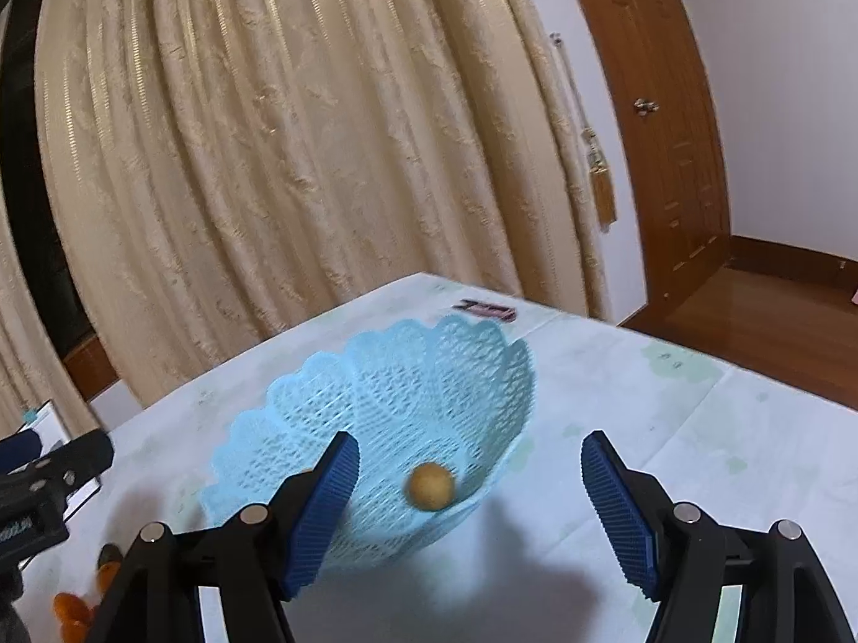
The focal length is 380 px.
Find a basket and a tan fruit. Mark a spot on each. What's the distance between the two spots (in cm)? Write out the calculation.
Basket: at (409, 381), depth ~ 29.2 cm
Tan fruit: at (432, 487), depth ~ 18.5 cm
Gap across the image ~ 5.2 cm
Depth gap = 29.2 - 18.5 = 10.7 cm
Straight-line distance = sqrt(gap across the image**2 + depth gap**2) = sqrt(5.2**2 + 10.7**2) = 11.9 cm
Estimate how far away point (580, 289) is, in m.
0.99
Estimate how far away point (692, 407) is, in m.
0.20
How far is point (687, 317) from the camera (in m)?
1.60
